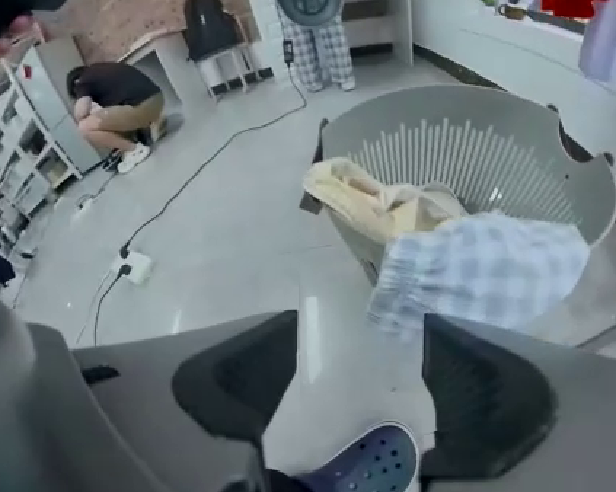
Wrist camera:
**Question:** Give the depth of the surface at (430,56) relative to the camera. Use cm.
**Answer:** Roughly 102.4 cm.

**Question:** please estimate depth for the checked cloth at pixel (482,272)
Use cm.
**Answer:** Maybe 10.0 cm.

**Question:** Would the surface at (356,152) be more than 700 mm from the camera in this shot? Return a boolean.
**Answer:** false

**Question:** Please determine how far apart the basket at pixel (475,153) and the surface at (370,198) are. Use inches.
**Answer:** It's about 10.0 in.

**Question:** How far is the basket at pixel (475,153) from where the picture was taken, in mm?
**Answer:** Around 297 mm.

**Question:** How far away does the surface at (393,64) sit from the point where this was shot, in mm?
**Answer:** 1181 mm from the camera.

